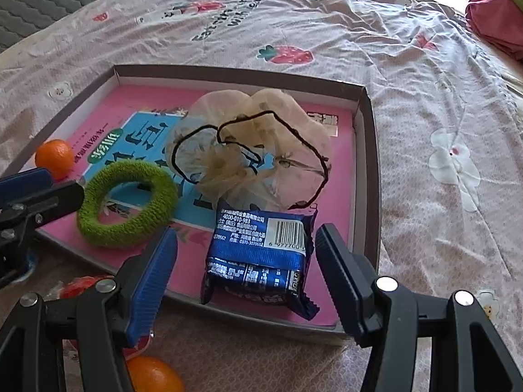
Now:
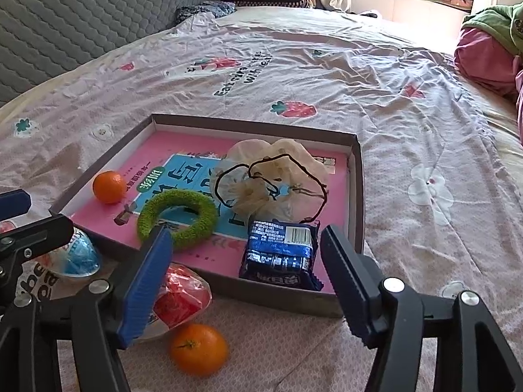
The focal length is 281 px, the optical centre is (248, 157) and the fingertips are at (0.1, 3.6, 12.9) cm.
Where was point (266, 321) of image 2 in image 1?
[238, 351]
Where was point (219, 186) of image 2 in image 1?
[179, 156]
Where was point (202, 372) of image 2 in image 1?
out of view
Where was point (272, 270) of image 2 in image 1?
[245, 288]
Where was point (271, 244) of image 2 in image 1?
[244, 248]
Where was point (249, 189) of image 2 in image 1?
[220, 160]
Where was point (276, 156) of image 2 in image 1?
[255, 113]
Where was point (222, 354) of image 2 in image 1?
out of view
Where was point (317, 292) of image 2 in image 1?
[309, 324]
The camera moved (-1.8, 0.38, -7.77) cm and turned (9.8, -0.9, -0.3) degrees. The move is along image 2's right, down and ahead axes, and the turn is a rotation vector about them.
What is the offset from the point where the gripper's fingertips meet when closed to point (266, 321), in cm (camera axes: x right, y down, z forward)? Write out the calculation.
Same point in image 1: (238, 351)
Lens distortion: too large to triangulate
Depth ~ 18.6 cm
Right of the camera ~ 1.4 cm
Down from the camera ~ 12.4 cm
Offset = (right, down, depth) - fingertips = (1.4, 12.4, 18.6) - (0.1, 3.6, 12.9) = (1.3, 8.8, 5.7) cm
Is that point where the fingertips would close? no
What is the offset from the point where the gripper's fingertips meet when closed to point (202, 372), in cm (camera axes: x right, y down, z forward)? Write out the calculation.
Same point in image 1: out of view, so can't triangulate
Depth ~ 14.3 cm
Right of the camera ~ -3.0 cm
Down from the camera ~ 14.2 cm
Offset = (right, down, depth) - fingertips = (-3.0, 14.2, 14.3) - (0.1, 3.6, 12.9) = (-3.1, 10.6, 1.4) cm
Is that point where the fingertips would close? no
